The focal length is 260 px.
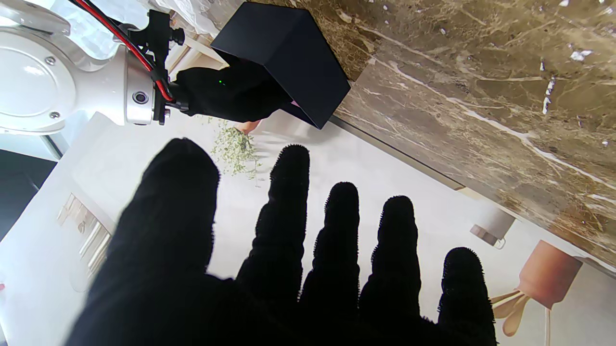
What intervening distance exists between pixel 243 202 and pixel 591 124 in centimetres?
67.4

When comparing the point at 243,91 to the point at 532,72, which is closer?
the point at 532,72

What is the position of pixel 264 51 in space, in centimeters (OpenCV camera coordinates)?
(-4.9, -13.2, 27.4)

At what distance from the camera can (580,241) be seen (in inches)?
14.21

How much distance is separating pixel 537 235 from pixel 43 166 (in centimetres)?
388.9

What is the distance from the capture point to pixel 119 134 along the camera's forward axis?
948 mm

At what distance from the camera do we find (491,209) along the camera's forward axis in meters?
0.512

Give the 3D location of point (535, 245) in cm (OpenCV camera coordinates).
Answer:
(40.7, 12.5, 47.4)

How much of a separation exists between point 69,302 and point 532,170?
119.2 centimetres

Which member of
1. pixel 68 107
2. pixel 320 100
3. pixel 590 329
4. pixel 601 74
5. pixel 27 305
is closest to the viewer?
pixel 601 74

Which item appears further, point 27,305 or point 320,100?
point 27,305

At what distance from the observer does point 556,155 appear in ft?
0.749

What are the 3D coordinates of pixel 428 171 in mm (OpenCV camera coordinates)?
(245, -12, 552)

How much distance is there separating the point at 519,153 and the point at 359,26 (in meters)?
0.201

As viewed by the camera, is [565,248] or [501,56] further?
[565,248]

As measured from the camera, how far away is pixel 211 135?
0.805 m

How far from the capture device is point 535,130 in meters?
0.218

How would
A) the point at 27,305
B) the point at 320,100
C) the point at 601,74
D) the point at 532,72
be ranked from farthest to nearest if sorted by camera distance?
the point at 27,305 → the point at 320,100 → the point at 532,72 → the point at 601,74

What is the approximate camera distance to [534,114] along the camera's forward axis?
201 millimetres

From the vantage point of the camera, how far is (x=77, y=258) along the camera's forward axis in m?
0.838

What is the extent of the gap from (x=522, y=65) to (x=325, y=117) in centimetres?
22.8

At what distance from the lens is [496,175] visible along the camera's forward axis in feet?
1.125

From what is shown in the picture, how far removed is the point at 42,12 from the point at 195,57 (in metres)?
0.813
